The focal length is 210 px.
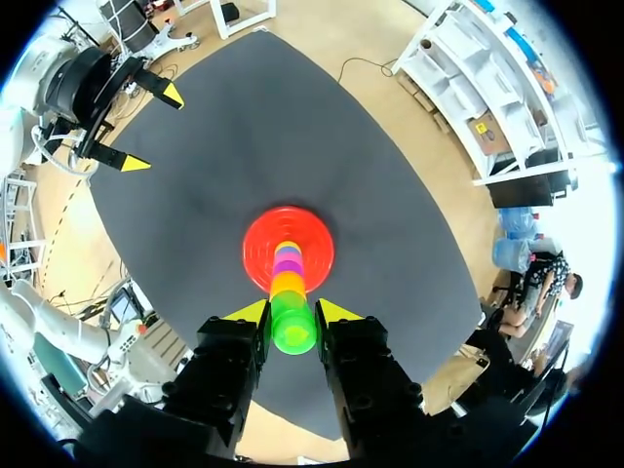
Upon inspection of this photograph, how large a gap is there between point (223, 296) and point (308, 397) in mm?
349

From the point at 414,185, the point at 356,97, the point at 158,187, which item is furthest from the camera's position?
the point at 356,97

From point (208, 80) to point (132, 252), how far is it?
0.450 meters

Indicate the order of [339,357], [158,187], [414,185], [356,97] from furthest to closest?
1. [356,97]
2. [414,185]
3. [158,187]
4. [339,357]

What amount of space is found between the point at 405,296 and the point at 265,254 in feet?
1.074

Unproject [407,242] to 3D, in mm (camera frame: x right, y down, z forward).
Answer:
(235, 32, 411)

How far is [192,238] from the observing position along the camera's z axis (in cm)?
37.8

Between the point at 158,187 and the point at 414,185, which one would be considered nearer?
the point at 158,187

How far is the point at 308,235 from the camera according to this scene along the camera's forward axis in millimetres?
374

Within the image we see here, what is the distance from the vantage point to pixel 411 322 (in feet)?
1.370

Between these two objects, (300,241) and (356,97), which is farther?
(356,97)

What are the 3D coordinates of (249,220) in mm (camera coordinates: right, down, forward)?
(-97, -14, 386)

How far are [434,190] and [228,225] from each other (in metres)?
1.366

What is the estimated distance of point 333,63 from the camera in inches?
44.19

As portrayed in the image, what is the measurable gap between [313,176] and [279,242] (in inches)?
5.61

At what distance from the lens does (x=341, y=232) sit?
15.76 inches

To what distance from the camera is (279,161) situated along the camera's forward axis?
38.8 cm

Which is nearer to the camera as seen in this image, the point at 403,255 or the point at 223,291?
the point at 223,291

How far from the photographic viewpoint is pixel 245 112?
379 mm

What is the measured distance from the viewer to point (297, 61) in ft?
1.255

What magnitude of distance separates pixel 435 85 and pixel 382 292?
1.494 meters

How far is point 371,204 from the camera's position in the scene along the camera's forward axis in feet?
1.324

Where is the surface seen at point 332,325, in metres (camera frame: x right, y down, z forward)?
(0.014, 0.043, 0.083)
